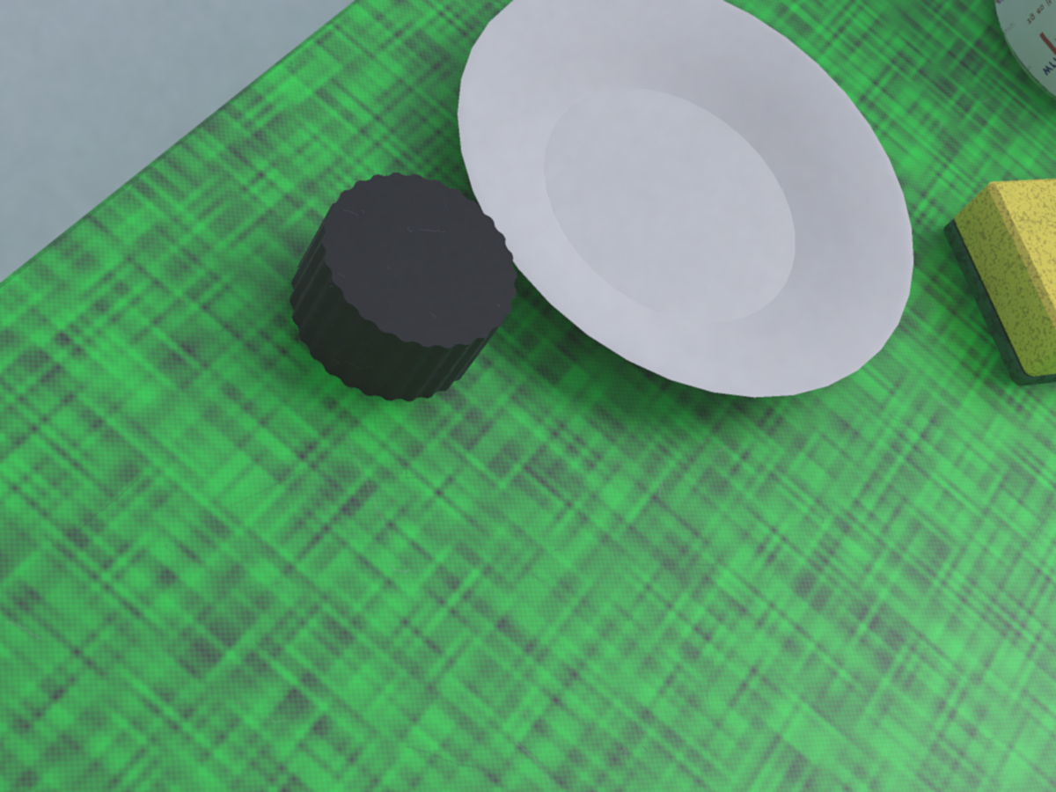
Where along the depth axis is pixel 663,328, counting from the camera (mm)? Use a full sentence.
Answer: Seen from the camera, pixel 663,328 lies at a depth of 582mm.
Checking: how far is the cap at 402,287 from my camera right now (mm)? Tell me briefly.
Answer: The cap at 402,287 is at a depth of 521mm.
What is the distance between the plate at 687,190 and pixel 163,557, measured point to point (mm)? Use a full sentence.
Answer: The real-world distance between the plate at 687,190 and pixel 163,557 is approximately 227mm.
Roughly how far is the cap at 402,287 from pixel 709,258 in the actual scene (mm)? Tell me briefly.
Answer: distance from the cap at 402,287 to pixel 709,258 is roughly 130mm
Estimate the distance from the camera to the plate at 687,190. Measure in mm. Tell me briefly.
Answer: The camera depth at the plate at 687,190 is 621mm.
